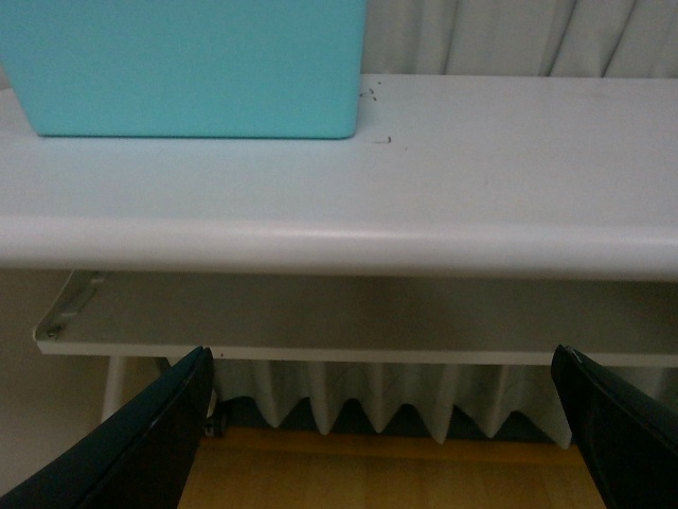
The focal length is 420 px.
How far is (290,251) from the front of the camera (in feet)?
0.71

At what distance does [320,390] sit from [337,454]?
0.477 ft

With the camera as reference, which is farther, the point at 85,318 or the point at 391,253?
the point at 85,318

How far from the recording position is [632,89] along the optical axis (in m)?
0.52

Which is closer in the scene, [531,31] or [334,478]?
[531,31]

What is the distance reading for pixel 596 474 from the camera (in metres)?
0.08

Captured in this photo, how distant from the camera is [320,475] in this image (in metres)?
0.84

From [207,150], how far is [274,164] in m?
0.06

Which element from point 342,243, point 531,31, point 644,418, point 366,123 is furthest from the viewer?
point 531,31

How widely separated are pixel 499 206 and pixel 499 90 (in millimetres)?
331

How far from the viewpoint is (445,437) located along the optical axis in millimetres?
884

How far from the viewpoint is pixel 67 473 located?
62 millimetres

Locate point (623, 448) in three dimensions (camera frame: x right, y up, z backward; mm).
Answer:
(52, -34, -77)

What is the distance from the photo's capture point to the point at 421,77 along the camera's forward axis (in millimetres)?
556

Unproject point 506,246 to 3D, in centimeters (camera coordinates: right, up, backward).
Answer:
(8.8, 0.7, -22.0)

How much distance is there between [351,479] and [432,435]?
19.2 cm

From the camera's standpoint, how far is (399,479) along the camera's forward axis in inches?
33.08

